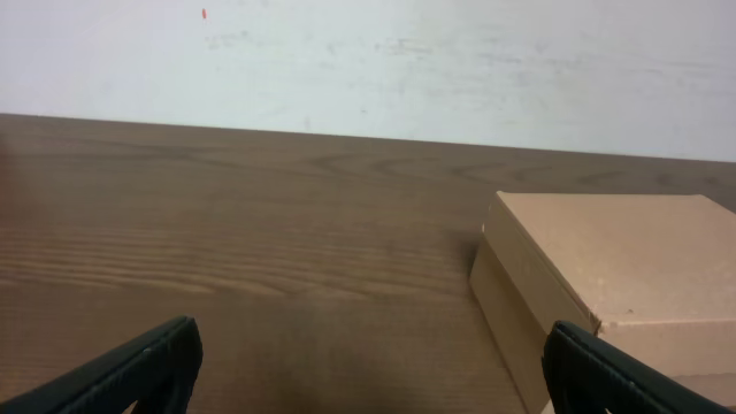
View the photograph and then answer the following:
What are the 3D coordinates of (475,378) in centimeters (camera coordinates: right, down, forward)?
(7.5, 12.4, 27.0)

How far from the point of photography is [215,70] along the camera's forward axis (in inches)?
21.65

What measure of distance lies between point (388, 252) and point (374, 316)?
8.4 centimetres

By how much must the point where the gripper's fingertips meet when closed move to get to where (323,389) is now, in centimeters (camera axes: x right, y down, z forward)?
(-3.2, 9.0, 15.9)

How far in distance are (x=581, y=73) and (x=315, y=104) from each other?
1.341 ft

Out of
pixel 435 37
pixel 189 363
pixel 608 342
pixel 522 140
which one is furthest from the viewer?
pixel 522 140

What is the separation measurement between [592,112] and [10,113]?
0.920 meters

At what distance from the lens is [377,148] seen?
0.578 meters

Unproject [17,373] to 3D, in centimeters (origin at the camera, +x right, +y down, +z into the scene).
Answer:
(-23.3, 10.9, 24.4)

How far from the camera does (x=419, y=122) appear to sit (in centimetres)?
60.2

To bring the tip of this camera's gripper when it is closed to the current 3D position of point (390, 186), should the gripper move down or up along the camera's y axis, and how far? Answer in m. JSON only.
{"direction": "up", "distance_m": 0.061}

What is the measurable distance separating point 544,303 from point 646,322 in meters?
0.051

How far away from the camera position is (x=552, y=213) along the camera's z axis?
27.1cm

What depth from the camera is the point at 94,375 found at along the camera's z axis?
0.064m

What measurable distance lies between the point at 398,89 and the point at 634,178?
388 mm

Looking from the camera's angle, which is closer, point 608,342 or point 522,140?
point 608,342

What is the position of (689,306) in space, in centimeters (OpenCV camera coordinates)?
(17.2, 5.4, 20.1)

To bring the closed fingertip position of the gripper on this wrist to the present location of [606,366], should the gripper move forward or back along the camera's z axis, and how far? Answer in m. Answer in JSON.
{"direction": "back", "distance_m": 0.023}

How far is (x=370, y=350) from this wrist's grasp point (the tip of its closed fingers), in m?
0.201

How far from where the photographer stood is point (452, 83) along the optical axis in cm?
56.8

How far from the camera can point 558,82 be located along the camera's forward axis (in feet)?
1.871

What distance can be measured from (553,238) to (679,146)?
57.9cm

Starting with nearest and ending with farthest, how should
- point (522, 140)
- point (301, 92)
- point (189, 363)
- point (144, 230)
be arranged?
point (189, 363)
point (144, 230)
point (301, 92)
point (522, 140)

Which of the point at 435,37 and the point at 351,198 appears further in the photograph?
the point at 435,37

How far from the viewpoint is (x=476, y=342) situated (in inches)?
11.67

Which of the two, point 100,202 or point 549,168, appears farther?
point 549,168

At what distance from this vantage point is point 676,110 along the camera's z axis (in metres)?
0.599
